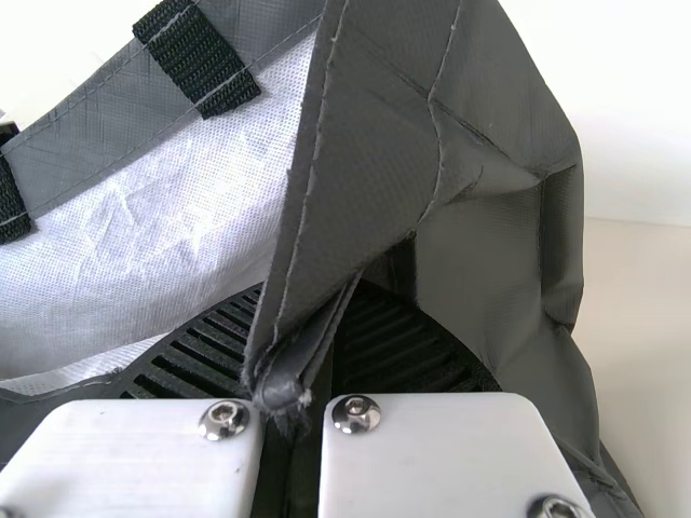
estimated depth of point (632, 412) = 31.8 centimetres
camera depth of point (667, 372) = 32.1 centimetres
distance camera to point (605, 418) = 32.6 centimetres
